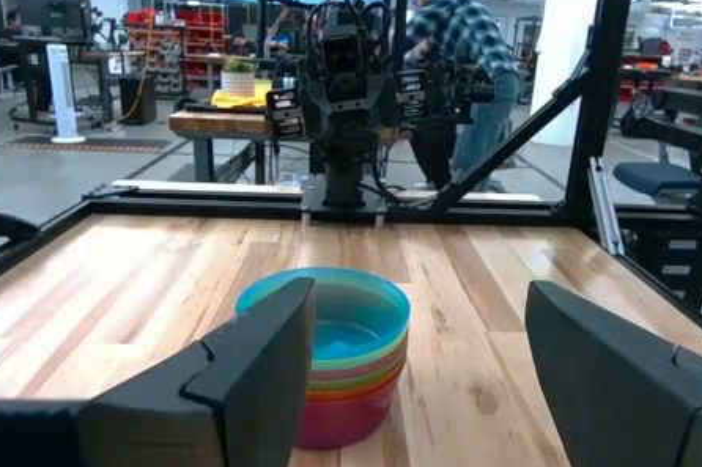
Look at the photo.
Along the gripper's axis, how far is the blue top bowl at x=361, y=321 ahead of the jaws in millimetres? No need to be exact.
243
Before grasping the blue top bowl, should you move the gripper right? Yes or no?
no
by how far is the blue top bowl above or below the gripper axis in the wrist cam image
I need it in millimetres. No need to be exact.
153 down
